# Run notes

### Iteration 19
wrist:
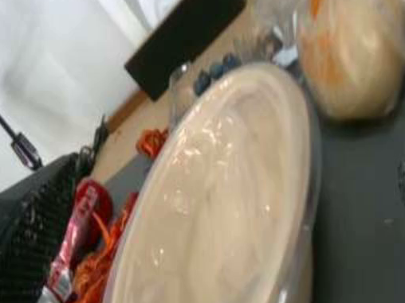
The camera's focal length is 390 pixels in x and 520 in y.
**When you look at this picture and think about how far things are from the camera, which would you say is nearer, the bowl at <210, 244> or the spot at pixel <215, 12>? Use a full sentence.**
The nearer to the camera, of the bowl at <210, 244> and the spot at pixel <215, 12>, is the bowl at <210, 244>.

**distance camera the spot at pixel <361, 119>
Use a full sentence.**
Along the camera's viewing axis, the spot at pixel <361, 119> is 27.8 cm out.

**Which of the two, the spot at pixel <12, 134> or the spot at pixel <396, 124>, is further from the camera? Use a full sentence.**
Checking the spot at pixel <12, 134> against the spot at pixel <396, 124>, the farther from the camera turns out to be the spot at pixel <12, 134>.


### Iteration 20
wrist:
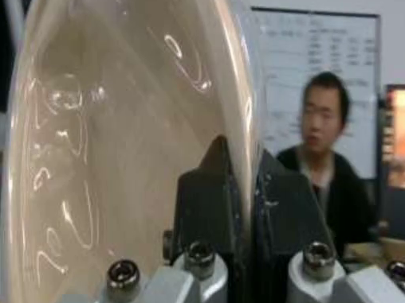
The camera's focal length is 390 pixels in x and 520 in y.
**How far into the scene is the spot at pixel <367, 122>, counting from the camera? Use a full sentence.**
The spot at pixel <367, 122> has a depth from the camera of 260.3 cm.


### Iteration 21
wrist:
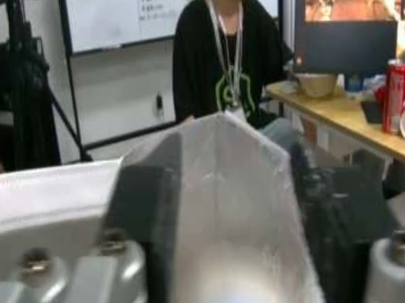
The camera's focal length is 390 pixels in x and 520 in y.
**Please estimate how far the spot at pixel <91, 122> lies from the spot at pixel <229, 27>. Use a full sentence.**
The segment joining the spot at pixel <91, 122> and the spot at pixel <229, 27> has a length of 128.7 cm.

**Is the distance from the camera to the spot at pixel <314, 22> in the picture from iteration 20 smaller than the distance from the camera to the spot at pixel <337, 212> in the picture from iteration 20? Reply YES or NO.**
NO


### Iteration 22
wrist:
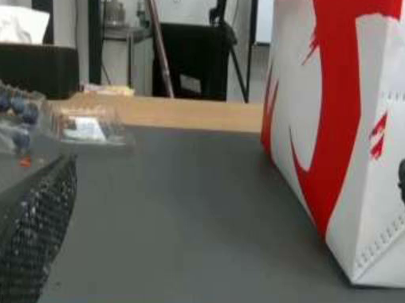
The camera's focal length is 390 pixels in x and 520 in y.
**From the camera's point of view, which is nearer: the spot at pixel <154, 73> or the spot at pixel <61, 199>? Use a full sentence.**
Comparing the spot at pixel <154, 73> with the spot at pixel <61, 199>, the nearer to the camera is the spot at pixel <61, 199>.

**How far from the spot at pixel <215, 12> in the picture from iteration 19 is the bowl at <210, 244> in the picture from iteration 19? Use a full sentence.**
The spot at pixel <215, 12> in the picture from iteration 19 lies at a distance from the bowl at <210, 244> in the picture from iteration 19 of about 45.8 cm.


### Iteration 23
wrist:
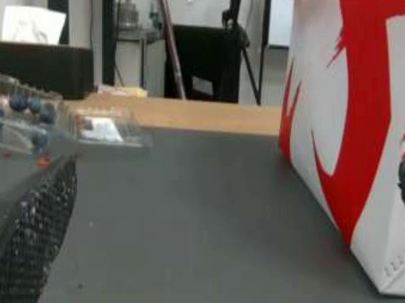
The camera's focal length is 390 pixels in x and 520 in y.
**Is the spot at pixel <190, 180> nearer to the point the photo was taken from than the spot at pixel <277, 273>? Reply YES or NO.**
NO

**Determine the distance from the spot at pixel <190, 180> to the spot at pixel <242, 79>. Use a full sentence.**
The spot at pixel <190, 180> and the spot at pixel <242, 79> are 230.2 cm apart.

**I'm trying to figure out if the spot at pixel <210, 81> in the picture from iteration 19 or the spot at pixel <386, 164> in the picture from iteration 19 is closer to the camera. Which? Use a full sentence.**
Comparing how far the spot at pixel <210, 81> in the picture from iteration 19 and the spot at pixel <386, 164> in the picture from iteration 19 are from the camera, the nearer is the spot at pixel <386, 164> in the picture from iteration 19.

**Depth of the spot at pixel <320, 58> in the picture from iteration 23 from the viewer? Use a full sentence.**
The spot at pixel <320, 58> in the picture from iteration 23 appears at a camera distance of 32.5 cm.

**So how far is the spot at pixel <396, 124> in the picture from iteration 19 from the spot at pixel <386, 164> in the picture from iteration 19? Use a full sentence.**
The Euclidean distance from the spot at pixel <396, 124> in the picture from iteration 19 to the spot at pixel <386, 164> in the picture from iteration 19 measures 2.6 cm.

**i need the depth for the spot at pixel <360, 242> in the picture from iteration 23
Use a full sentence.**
The depth of the spot at pixel <360, 242> in the picture from iteration 23 is 26.1 cm.

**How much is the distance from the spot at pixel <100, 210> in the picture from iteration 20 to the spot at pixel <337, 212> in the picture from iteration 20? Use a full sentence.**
The distance separating the spot at pixel <100, 210> in the picture from iteration 20 and the spot at pixel <337, 212> in the picture from iteration 20 is roughly 162.6 cm.

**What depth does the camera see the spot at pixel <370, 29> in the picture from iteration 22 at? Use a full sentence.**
Relative to the camera, the spot at pixel <370, 29> in the picture from iteration 22 sits at a depth of 23.3 cm.

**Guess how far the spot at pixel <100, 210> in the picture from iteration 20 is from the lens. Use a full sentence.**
In camera coordinates, the spot at pixel <100, 210> in the picture from iteration 20 has a depth of 20.8 cm.

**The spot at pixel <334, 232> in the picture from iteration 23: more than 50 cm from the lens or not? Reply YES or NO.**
NO

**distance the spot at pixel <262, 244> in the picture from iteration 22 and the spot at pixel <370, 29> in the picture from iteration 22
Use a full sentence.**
As the crow flies, the spot at pixel <262, 244> in the picture from iteration 22 to the spot at pixel <370, 29> in the picture from iteration 22 is 13.6 cm.

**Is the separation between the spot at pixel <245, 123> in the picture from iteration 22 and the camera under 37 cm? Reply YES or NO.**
NO

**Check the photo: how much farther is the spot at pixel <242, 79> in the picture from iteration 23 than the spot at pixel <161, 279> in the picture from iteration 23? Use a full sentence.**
Along the viewing axis, the spot at pixel <242, 79> in the picture from iteration 23 lies beyond the spot at pixel <161, 279> in the picture from iteration 23 by 240.9 cm.

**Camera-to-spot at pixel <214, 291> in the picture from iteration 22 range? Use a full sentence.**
Measured from the camera, the spot at pixel <214, 291> in the picture from iteration 22 is 23.8 cm away.

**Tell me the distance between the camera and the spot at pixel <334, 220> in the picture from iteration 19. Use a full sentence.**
The distance from the camera to the spot at pixel <334, 220> in the picture from iteration 19 is 24.5 cm.

